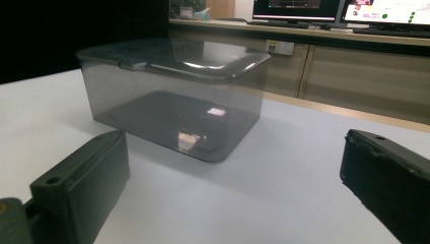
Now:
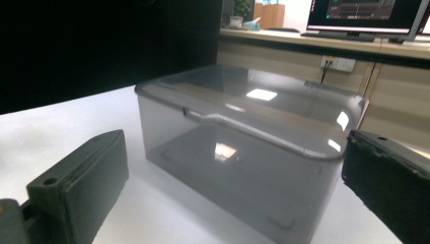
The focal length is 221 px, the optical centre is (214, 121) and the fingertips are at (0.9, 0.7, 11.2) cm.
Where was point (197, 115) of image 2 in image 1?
[130, 66]
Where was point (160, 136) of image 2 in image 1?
[106, 100]
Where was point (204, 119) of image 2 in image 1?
[135, 68]
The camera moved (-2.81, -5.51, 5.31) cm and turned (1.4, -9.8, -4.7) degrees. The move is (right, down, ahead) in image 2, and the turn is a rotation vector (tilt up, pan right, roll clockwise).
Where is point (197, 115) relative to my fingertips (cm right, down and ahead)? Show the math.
Match in image 1: (130, 66)
Lens distortion: small
With the camera's turn undone = (130, 66) rotated by (-1.4, 9.8, 4.7) degrees = (176, 69)
Disparity in y = 69 - 115 = -46 px
Pixels from centre = 69 - 121 = -52 px
Depth = (focal length × move down - pixels from centre × move ahead) / disparity = (221 × (-5.51) - (-52) × 5.31) / (-46) = (-1217.71 - (-276.12)) / (-46) = -941.59 / (-46) = 20.5 cm
Right of the camera = (x - centre x) × depth / focal length = (197 - 214) × 20.5 / 221 = -1.6 cm
Down from the camera = (y - centre y) × depth / focal length = (115 - 121) × 20.5 / 221 = -0.6 cm
Offset = (right, down, depth) - fingertips = (-1.6, -0.6, 20.5) - (0.9, 0.7, 11.2) = (-2.5, -1.3, 9.3) cm
Between the fingers? no
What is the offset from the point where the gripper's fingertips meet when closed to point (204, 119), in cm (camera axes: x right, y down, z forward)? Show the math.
Match in image 1: (135, 68)
Lens distortion: small
With the camera's turn undone = (135, 68) rotated by (-1.4, 9.8, 4.7) degrees = (180, 71)
Disparity in y = 71 - 119 = -48 px
Pixels from centre = 71 - 121 = -50 px
Depth = (focal length × move down - pixels from centre × move ahead) / disparity = (221 × (-5.51) - (-50) × 5.31) / (-48) = (-1217.71 - (-265.5)) / (-48) = -952.21 / (-48) = 19.8 cm
Right of the camera = (x - centre x) × depth / focal length = (204 - 214) × 19.8 / 221 = -0.9 cm
Down from the camera = (y - centre y) × depth / focal length = (119 - 121) × 19.8 / 221 = -0.2 cm
Offset = (right, down, depth) - fingertips = (-0.9, -0.2, 19.8) - (0.9, 0.7, 11.2) = (-1.8, -0.9, 8.6) cm
Between the fingers? no
